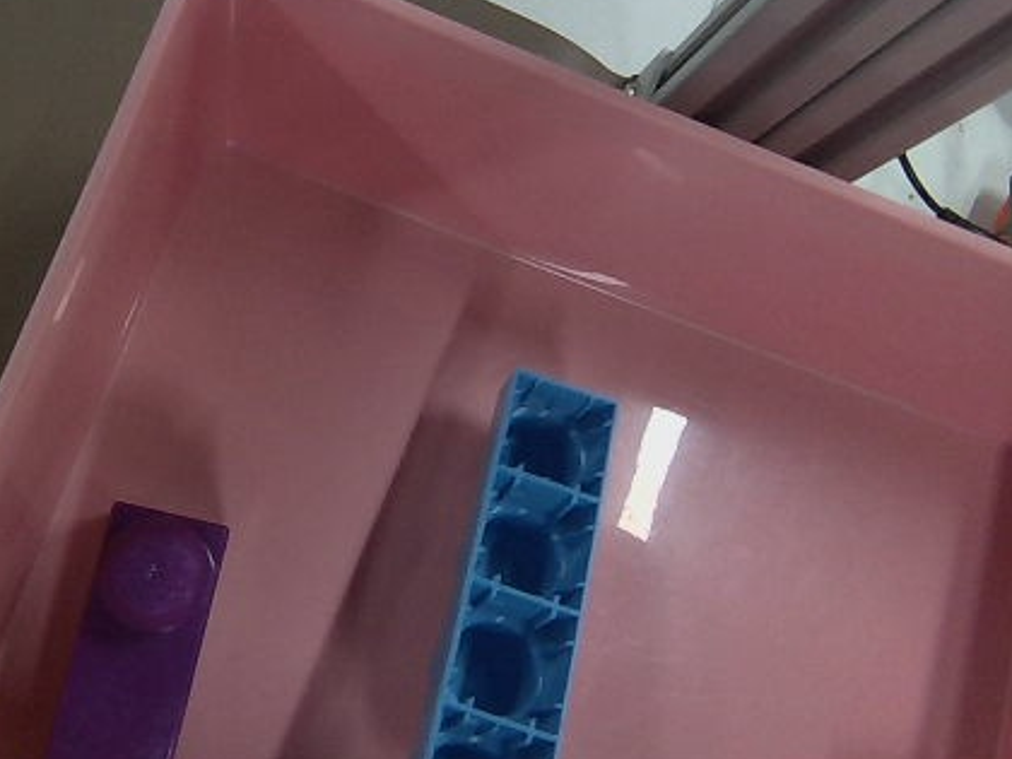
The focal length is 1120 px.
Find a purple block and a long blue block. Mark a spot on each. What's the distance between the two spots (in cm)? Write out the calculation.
Purple block: pixel (128, 683), depth ≈ 27.7 cm
Long blue block: pixel (509, 649), depth ≈ 30.3 cm
Difference across the image ≈ 9.7 cm
Depth difference = 30.3 - 27.7 = 2.6 cm
Straight-line distance = √(difference across the image² + depth difference²) = √(9.7² + 2.6²) = 10.0 cm
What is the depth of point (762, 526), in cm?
35.7
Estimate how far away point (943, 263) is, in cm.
29.2
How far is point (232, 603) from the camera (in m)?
0.323
